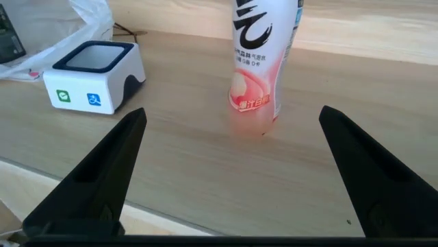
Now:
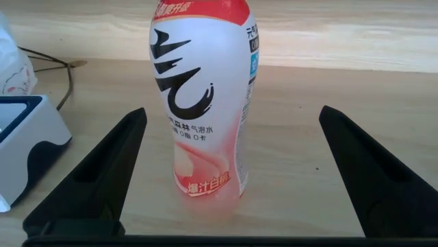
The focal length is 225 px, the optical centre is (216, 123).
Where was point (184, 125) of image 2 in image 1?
[247, 54]
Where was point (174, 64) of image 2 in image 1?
[251, 9]
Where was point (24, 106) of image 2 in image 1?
[122, 48]
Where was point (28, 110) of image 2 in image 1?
[125, 51]
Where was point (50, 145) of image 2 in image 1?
[135, 79]
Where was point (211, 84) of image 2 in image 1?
[271, 24]
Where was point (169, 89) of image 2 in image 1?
[243, 27]
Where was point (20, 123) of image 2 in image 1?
[122, 57]
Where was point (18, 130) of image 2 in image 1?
[122, 62]
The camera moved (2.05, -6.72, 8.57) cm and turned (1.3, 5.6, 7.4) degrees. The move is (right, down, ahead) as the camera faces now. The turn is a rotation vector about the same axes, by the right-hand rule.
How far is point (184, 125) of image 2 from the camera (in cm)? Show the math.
Match in image 1: (247, 54)
Lens distortion: small
Without the rotation = (247, 54) rotated by (-1.3, -5.6, -7.4) degrees = (216, 58)
Shift in y = 58 − 125 = -67 px
Pixels from centre = 58 − 123 = -65 px
Depth = (focal length × move down − pixels from centre × move ahead) / shift = (225 × (-6.72) − (-65) × 8.57) / (-67) = (-1512 − (-557.05)) / (-67) = -954.95 / (-67) = 14.3 cm
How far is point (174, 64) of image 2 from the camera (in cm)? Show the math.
Match in image 1: (251, 9)
Lens distortion: small
Without the rotation = (251, 9) rotated by (-1.3, -5.6, -7.4) degrees = (214, 14)
Shift in y = 14 − 64 = -50 px
Pixels from centre = 14 − 123 = -109 px
Depth = (focal length × move down − pixels from centre × move ahead) / shift = (225 × (-6.72) − (-109) × 8.57) / (-50) = (-1512 − (-934.13)) / (-50) = -577.87 / (-50) = 11.6 cm
